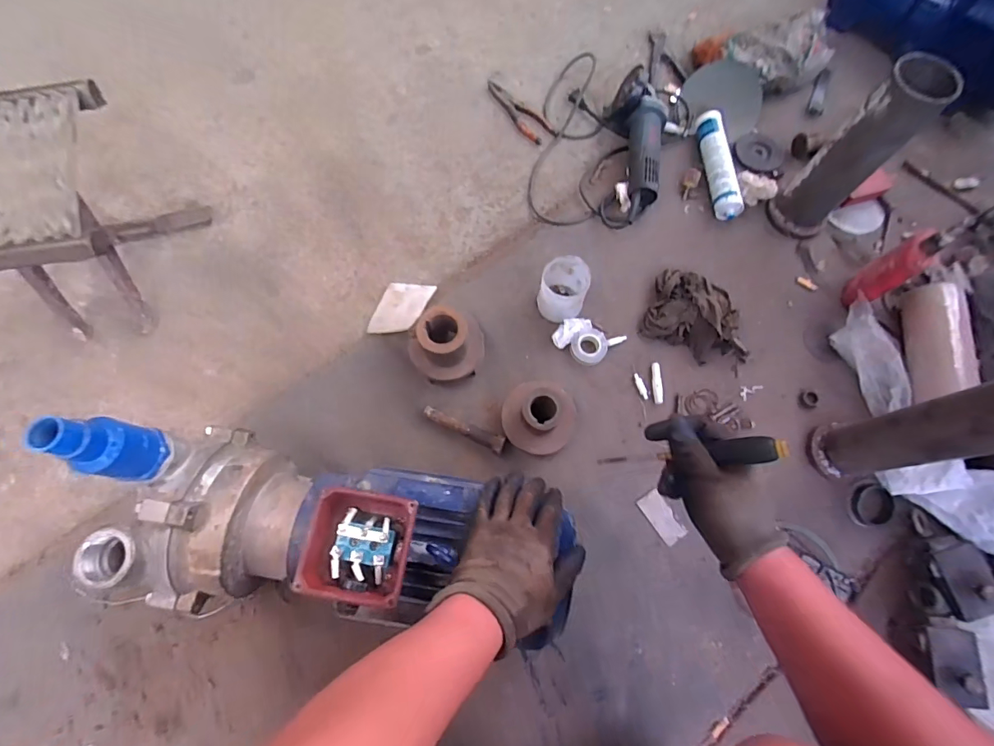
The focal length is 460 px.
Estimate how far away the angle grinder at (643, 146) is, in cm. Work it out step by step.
Opposite edges: (629, 72), (650, 205)
Real span across the view: about 26.0 cm
Apparent span = sqrt((650 - 629)^2 + (205 - 72)^2) = 135 px
Distance from the camera = focal length * real span / apparent span = 460 * 26.0 / 135 = 88.6 cm
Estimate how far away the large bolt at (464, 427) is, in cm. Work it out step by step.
Opposite edges: (423, 413), (504, 447)
Real span across the view: about 13.9 cm
Apparent span = sqrt((504 - 423)^2 + (447 - 413)^2) = 88 px
Distance from the camera = focal length * real span / apparent span = 460 * 13.9 / 88 = 72.7 cm
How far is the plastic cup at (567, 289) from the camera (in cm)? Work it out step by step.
Opposite edges: (561, 256), (561, 323)
Real span across the view: about 11.1 cm
Apparent span = 323 - 256 = 67 px
Distance from the camera = focal length * real span / apparent span = 460 * 11.1 / 67 = 76.2 cm
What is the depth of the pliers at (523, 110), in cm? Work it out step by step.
Opposite edges: (487, 84), (541, 139)
Real span across the view: about 16.1 cm
Apparent span = sqrt((541 - 487)^2 + (139 - 84)^2) = 77 px
Distance from the camera = focal length * real span / apparent span = 460 * 16.1 / 77 = 96.2 cm
